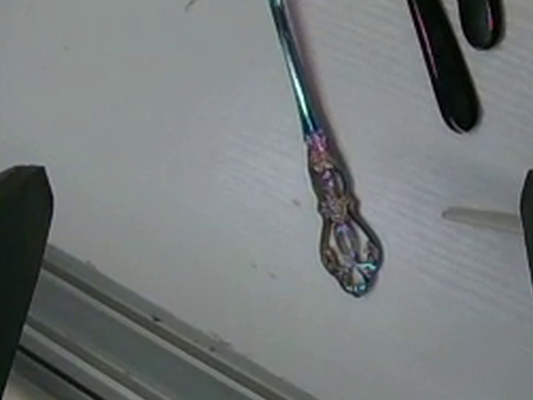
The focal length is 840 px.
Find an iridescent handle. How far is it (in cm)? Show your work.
Pixel: (349, 247)
Edge pixels: (308, 167), (369, 289)
Size in the image = sqrt((369 - 308)**2 + (289 - 167)**2) = 136 px
Physical size ~ 4.1 cm
Distance = focal length * physical size / size in the image = 840 * 4.1 / 136 = 25.3 cm
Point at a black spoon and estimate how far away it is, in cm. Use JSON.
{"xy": [438, 45], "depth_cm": 23.2}
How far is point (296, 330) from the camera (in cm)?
27.0
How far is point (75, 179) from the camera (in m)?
0.31
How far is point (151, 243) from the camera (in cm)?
29.4
